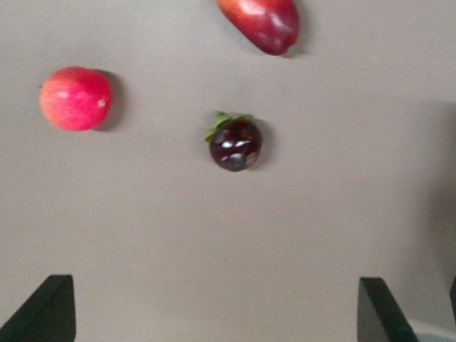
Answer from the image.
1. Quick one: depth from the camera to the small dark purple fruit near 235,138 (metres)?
It's roughly 0.519 m from the lens.
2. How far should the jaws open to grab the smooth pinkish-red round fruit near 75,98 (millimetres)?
Around 80 mm across.
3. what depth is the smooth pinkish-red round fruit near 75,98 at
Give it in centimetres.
Depth: 53.7 cm.
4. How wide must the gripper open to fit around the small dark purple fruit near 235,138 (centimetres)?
Something like 6.1 cm.
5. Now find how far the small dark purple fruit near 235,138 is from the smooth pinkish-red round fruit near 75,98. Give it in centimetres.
Estimated: 18.6 cm.
